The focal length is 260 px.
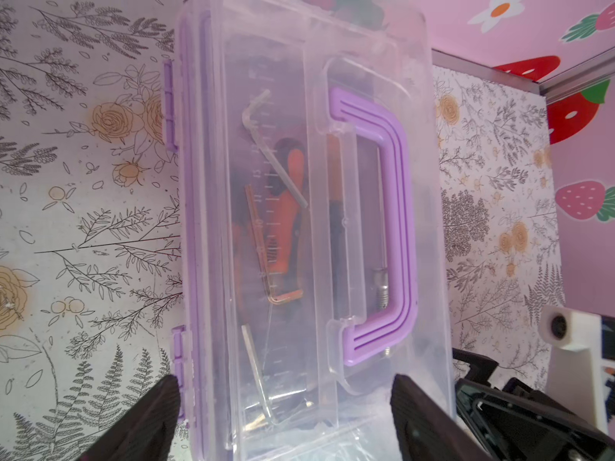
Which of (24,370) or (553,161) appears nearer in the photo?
(24,370)

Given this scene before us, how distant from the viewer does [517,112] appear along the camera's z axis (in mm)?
459

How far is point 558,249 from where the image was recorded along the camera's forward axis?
1.591 ft

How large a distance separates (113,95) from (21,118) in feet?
0.199

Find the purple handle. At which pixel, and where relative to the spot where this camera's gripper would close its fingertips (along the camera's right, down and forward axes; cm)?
[389, 223], offset (5.3, -5.8, 5.5)

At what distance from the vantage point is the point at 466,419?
0.192 meters

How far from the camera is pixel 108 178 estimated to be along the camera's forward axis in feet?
0.623

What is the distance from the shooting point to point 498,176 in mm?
421

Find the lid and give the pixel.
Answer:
[288, 239]

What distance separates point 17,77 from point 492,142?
54.5cm

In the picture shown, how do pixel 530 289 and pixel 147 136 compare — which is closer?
pixel 147 136

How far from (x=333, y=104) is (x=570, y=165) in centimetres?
61.3

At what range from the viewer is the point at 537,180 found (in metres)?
0.471

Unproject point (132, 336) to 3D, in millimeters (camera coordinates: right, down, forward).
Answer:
(-137, 77, 187)

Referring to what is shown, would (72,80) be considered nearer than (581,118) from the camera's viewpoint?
Yes

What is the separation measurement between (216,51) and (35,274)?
0.612 feet

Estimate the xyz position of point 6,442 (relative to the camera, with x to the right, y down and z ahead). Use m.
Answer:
(-0.200, 0.132, 0.149)

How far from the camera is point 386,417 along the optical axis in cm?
18.3

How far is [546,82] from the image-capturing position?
20.86 inches
